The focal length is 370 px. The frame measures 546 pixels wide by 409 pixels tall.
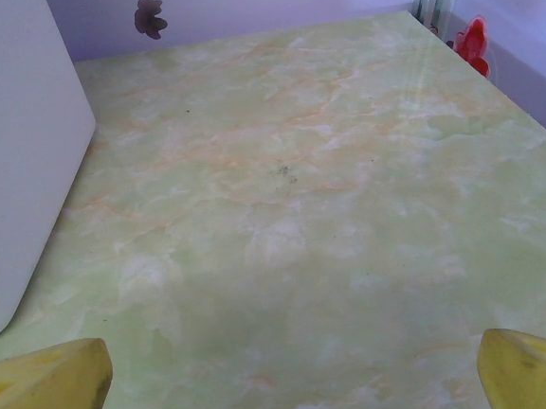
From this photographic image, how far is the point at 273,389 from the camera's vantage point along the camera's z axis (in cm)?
15.4

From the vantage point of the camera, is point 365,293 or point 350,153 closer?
point 365,293

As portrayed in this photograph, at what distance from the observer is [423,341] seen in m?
0.16

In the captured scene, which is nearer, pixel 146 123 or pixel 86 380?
pixel 86 380

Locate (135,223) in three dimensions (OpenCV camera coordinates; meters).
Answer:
(-0.083, 0.012, 0.224)

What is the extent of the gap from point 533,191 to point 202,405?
21.7 centimetres

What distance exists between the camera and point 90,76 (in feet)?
1.17

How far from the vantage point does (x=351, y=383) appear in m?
0.15

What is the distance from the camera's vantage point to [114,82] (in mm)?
344

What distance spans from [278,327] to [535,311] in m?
0.12

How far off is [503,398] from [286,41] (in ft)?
1.20

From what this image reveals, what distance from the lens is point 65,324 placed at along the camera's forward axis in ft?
0.60

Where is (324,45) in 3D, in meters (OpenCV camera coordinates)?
(0.051, -0.157, 0.364)

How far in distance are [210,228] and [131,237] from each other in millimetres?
47

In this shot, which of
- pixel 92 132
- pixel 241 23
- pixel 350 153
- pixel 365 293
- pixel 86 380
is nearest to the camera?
pixel 86 380

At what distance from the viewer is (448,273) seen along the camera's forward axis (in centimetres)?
18.4

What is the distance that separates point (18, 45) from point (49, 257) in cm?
11.3

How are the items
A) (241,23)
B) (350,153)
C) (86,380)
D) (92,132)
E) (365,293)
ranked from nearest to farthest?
(86,380)
(365,293)
(350,153)
(92,132)
(241,23)

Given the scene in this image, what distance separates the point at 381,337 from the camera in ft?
0.54

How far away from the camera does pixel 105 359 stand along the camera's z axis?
3.74 inches

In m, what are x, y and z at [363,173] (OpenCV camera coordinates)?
(0.059, -0.020, 0.238)

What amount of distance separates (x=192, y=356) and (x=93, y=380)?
0.272ft

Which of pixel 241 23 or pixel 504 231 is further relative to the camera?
pixel 241 23
